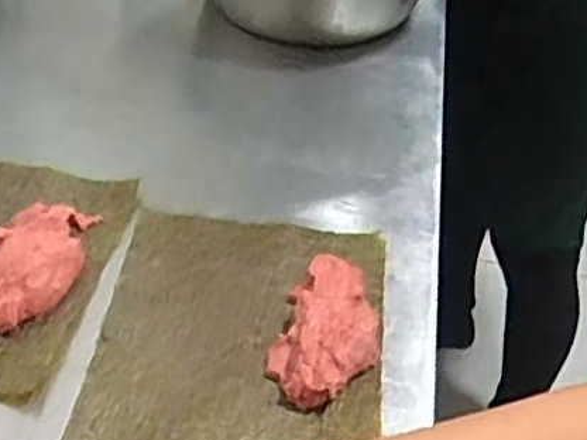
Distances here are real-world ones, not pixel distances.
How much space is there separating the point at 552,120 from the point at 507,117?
0.195 ft

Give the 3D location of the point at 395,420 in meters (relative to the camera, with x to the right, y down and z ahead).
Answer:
(0.065, 0.128, 0.549)

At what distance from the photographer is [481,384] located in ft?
5.149

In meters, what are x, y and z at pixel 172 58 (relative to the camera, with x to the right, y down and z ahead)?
(-0.117, -0.156, 0.836)

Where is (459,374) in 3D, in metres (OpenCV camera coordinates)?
(0.305, 0.284, 1.581)

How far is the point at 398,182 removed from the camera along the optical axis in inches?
28.07

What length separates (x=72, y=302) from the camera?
1.929ft

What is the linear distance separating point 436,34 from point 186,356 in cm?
49.3

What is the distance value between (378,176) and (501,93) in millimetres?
464

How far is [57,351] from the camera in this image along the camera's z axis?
1.835ft

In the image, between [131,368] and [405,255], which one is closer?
[131,368]

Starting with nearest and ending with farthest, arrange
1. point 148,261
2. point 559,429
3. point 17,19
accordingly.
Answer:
point 559,429
point 148,261
point 17,19

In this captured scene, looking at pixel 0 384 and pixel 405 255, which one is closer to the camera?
pixel 0 384

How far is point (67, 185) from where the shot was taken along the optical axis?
2.212 ft

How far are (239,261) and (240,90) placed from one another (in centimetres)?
20.8

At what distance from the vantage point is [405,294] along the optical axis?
2.023 feet

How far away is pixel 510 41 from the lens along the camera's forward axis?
1037 mm

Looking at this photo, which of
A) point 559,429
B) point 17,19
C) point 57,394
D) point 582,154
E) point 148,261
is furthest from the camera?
point 582,154

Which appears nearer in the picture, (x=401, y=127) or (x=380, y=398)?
(x=380, y=398)

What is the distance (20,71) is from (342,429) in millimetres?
489

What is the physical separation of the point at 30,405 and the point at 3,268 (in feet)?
0.320

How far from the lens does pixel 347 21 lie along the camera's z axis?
83.0 cm

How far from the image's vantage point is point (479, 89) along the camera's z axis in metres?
1.120
